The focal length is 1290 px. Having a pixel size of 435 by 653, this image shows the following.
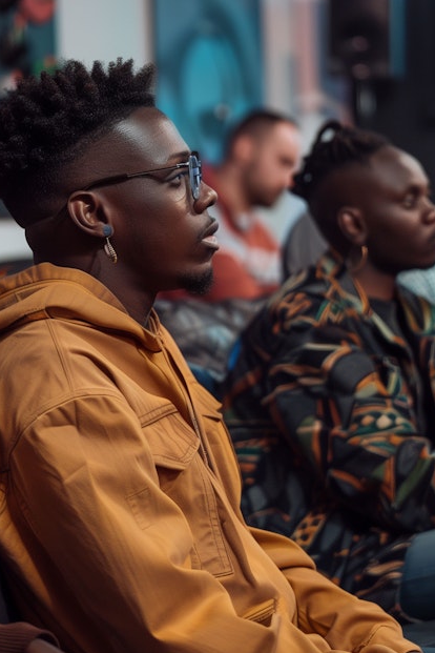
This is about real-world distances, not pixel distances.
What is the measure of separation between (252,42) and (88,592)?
584 centimetres

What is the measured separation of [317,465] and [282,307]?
0.34m

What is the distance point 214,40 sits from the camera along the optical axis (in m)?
6.55

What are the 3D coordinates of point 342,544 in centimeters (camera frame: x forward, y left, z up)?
(234, -23, -39)

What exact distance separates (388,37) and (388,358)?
17.0 feet

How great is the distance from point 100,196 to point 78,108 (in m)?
0.12

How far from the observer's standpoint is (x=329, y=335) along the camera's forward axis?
2.42 metres

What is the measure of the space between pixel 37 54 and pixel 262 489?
10.0ft

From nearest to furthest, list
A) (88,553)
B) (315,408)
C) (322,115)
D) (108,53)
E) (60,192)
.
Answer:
(88,553) → (60,192) → (315,408) → (108,53) → (322,115)

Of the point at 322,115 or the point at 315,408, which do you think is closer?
the point at 315,408

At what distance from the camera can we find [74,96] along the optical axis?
1.72m

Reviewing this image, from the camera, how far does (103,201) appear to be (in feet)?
5.60

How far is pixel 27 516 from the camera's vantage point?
149cm

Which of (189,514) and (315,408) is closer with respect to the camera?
(189,514)

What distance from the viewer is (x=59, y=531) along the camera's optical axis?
1.44 metres

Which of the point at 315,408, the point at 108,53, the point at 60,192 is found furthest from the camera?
the point at 108,53

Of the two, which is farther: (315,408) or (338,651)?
(315,408)

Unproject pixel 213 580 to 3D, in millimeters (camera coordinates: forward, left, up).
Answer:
(1493, 4, -293)

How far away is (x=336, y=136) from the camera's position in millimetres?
2824

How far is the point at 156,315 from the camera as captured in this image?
1.79 meters

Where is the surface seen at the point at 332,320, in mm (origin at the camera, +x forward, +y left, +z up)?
(2469, -221, 12)

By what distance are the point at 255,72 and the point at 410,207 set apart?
14.5 ft

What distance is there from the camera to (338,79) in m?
8.02
